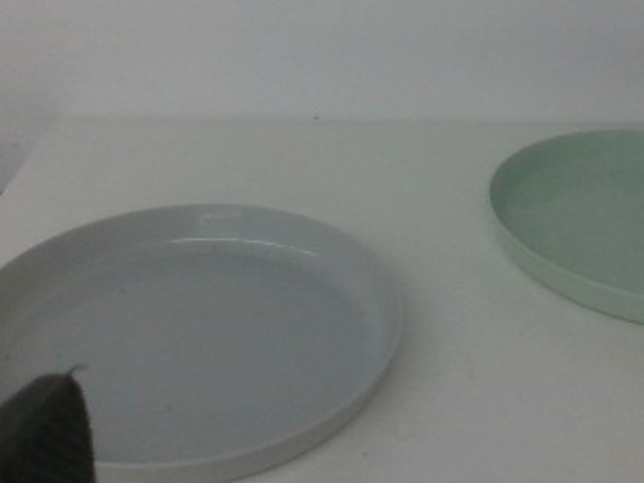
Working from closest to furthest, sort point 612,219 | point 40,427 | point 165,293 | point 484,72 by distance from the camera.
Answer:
point 40,427
point 165,293
point 612,219
point 484,72

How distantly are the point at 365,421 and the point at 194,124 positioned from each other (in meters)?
0.321

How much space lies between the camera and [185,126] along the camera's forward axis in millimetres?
658

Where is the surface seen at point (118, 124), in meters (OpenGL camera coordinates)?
(-0.137, 0.079, -0.662)

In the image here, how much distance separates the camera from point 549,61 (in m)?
0.635

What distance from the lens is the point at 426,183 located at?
1.907 feet

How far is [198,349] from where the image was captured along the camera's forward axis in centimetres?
43.7

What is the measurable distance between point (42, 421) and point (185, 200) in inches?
18.34

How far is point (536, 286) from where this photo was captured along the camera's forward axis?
48.2 centimetres

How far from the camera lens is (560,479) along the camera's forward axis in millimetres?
366

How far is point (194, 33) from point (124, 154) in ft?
0.298

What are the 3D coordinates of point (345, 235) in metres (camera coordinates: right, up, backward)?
(0.012, 0.003, -0.497)

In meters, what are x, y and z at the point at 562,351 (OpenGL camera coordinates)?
(0.106, -0.049, -0.434)

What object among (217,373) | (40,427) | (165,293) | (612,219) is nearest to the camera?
(40,427)

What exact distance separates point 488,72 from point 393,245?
0.598ft

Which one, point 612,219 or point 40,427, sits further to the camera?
point 612,219

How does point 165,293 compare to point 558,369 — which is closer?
point 558,369

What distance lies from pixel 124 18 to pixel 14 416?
1.828 ft

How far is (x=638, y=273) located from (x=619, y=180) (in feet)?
0.347

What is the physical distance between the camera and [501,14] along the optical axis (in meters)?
0.619

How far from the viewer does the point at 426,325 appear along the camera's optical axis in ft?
1.485

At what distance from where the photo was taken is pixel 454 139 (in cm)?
63.6

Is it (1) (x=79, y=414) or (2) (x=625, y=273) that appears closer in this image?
(1) (x=79, y=414)
